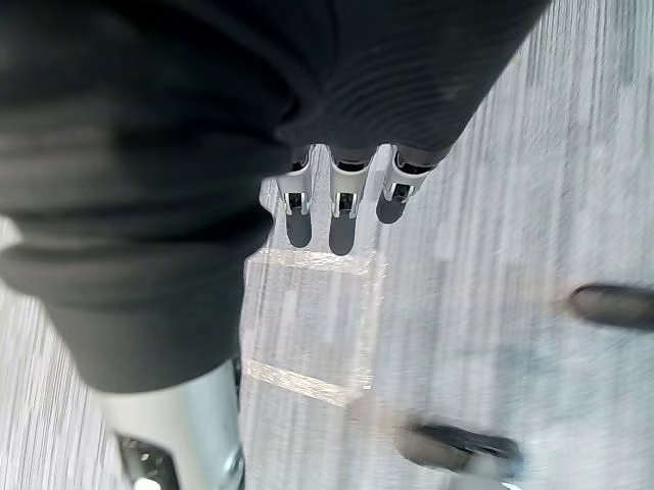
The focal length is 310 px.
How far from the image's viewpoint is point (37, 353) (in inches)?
46.84

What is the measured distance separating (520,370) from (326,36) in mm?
563

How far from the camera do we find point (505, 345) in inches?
18.98

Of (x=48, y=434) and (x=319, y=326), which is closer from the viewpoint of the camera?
(x=319, y=326)

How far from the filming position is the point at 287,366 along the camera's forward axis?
63.6cm

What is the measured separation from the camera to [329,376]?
1.950ft

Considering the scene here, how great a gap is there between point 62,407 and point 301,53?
144.1 cm

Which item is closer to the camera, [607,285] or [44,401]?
[607,285]

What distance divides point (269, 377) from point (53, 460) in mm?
1017

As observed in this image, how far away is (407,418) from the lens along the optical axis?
52.7 cm

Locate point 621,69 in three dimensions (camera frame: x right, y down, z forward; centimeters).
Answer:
(45.7, -28.2, 44.7)

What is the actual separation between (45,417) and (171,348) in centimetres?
154.2

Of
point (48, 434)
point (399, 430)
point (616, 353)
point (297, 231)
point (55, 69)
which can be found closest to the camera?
point (55, 69)

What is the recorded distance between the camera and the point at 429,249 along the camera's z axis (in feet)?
1.779

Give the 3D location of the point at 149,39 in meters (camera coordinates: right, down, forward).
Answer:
(-0.019, -0.024, 0.034)

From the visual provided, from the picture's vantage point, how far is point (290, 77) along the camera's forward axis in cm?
5.0

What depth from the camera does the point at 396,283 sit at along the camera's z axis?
55.9 centimetres

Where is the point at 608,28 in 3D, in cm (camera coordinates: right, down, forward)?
(45.2, -35.7, 46.0)

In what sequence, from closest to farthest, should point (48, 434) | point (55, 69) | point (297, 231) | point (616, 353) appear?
point (55, 69)
point (297, 231)
point (616, 353)
point (48, 434)

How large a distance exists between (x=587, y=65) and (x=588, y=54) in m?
0.019

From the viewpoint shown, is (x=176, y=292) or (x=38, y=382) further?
(x=38, y=382)

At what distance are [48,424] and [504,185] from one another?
1.577m

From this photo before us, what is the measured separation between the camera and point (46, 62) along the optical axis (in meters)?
0.030
